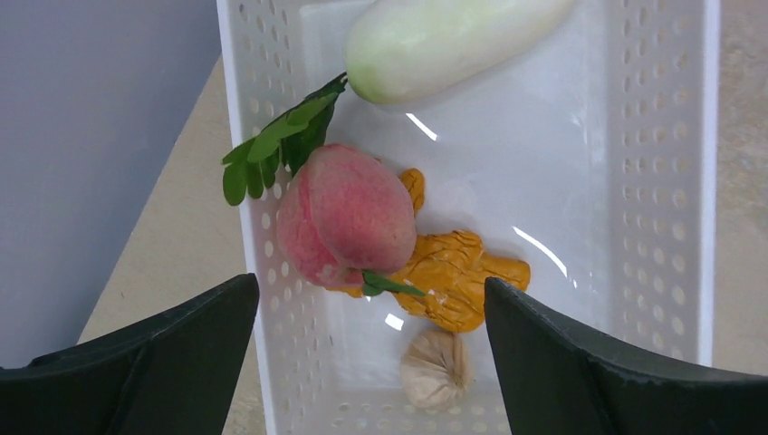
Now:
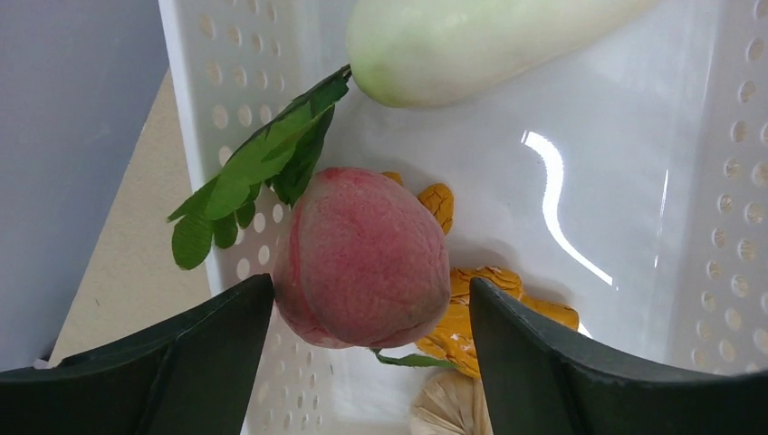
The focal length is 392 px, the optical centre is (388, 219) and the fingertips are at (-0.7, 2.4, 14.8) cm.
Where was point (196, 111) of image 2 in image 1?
[240, 97]
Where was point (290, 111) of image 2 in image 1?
[302, 103]
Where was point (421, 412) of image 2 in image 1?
[409, 359]
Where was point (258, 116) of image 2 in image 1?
[277, 111]
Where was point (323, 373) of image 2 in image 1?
[324, 344]
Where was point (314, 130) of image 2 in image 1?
[320, 118]
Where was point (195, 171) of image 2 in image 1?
[237, 139]
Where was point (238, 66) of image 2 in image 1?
[266, 74]
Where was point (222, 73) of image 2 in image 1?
[255, 76]
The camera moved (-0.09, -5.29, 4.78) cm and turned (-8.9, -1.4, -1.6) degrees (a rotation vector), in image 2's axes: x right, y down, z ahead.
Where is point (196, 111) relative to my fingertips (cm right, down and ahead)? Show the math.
Match in image 1: (240, 97)
Lens distortion: small
With the camera's turn undone = (240, 97) rotated by (8.9, 1.4, 1.6) degrees = (246, 23)
Disparity in y = 23 − 111 = -88 px
Pixels from centre = 23 − 219 = -196 px
Depth = (focal length × move down − pixels from centre × move ahead) ÷ disparity = (392 × (-5.29) − (-196) × 4.78) ÷ (-88) = (-2073.68 − (-936.88)) ÷ (-88) = -1136.8 ÷ (-88) = 12.9 cm
Right of the camera = (x − centre x) × depth ÷ focal length = (196 − 388) × 12.9 ÷ 392 = -6.3 cm
Down from the camera = (y − centre y) × depth ÷ focal length = (111 − 219) × 12.9 ÷ 392 = -3.6 cm
From the fingertips = (right, down, depth) − fingertips = (-6.3, -3.6, 12.9) − (-0.7, 2.4, 14.8) = (-5.6, -6.0, -1.9) cm
Between the fingers? no
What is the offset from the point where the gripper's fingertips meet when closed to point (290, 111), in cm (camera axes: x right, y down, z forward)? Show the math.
Match in image 1: (302, 103)
Lens distortion: small
With the camera's turn undone = (302, 103) rotated by (8.9, 1.4, 1.6) degrees = (311, 31)
Disparity in y = 31 − 111 = -80 px
Pixels from centre = 31 − 219 = -188 px
Depth = (focal length × move down − pixels from centre × move ahead) ÷ disparity = (392 × (-5.29) − (-188) × 4.78) ÷ (-80) = (-2073.68 − (-898.64)) ÷ (-80) = -1175.04 ÷ (-80) = 14.7 cm
Right of the camera = (x − centre x) × depth ÷ focal length = (290 − 388) × 14.7 ÷ 392 = -3.7 cm
Down from the camera = (y − centre y) × depth ÷ focal length = (111 − 219) × 14.7 ÷ 392 = -4.0 cm
From the fingertips = (right, down, depth) − fingertips = (-3.7, -4.0, 14.7) − (-0.7, 2.4, 14.8) = (-3.0, -6.4, -0.1) cm
Between the fingers? no
